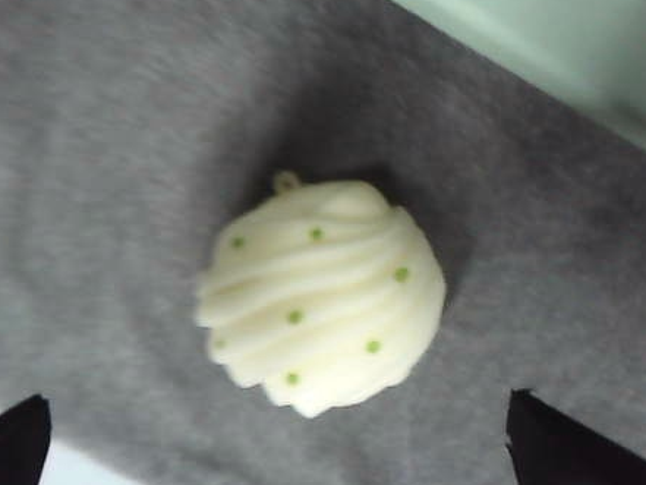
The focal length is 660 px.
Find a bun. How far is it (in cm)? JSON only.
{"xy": [318, 295], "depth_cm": 14.3}
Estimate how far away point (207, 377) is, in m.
0.18
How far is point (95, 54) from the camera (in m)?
0.16
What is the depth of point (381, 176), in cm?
16.5
